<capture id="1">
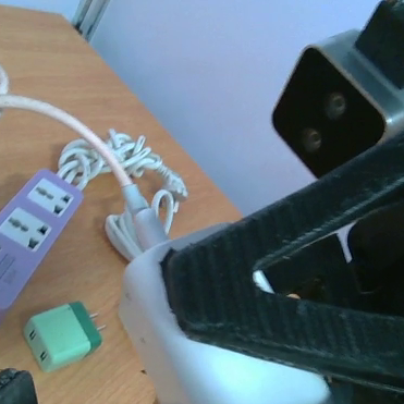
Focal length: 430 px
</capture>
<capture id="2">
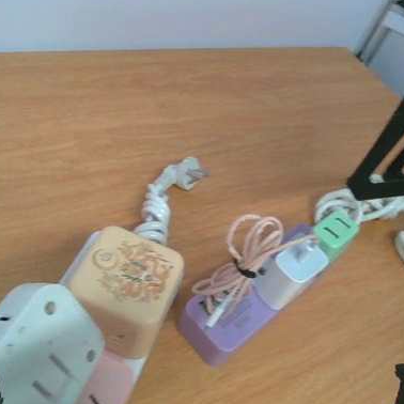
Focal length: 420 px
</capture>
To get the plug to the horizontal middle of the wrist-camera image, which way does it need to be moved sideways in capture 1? right
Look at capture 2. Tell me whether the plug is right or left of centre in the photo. right
